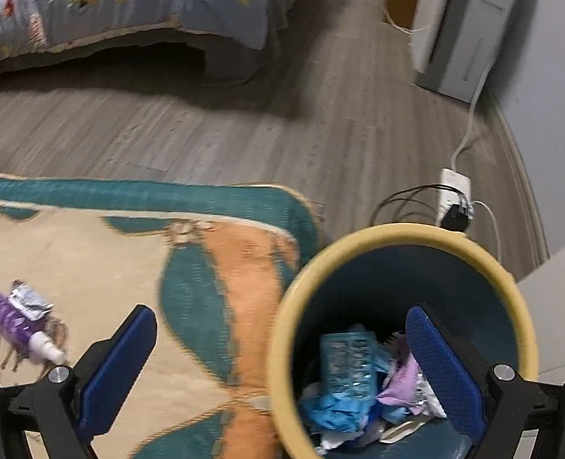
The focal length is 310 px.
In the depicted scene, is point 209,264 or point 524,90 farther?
point 524,90

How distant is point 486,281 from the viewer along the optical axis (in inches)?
10.39

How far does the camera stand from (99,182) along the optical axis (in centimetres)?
32.7

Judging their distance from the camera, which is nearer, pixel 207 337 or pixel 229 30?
pixel 207 337

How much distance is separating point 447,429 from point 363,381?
0.402 feet

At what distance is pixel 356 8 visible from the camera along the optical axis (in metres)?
1.359

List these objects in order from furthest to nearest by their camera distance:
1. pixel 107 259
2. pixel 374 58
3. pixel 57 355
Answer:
pixel 374 58 → pixel 107 259 → pixel 57 355

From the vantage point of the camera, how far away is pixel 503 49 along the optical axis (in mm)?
721

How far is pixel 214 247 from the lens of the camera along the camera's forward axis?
0.938 ft

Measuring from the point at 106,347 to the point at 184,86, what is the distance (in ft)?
3.078

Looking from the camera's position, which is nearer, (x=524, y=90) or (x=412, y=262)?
(x=412, y=262)

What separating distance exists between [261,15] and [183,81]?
363mm

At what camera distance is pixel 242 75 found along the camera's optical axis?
0.832 m

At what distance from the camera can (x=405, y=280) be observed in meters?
0.322

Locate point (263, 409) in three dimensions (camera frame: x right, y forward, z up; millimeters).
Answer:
(-15, 215, -141)

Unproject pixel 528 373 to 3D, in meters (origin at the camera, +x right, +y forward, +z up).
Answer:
(0.232, 0.200, -0.137)

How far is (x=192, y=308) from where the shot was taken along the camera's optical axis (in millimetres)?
257

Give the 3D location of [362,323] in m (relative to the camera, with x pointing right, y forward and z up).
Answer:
(0.106, 0.392, -0.126)

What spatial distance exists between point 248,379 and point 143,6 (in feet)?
2.995

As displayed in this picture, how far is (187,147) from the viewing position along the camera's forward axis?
0.704 m

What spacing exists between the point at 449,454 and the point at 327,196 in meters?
0.518

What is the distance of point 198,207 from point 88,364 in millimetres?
241

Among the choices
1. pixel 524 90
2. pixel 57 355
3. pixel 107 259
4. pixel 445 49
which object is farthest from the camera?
pixel 445 49
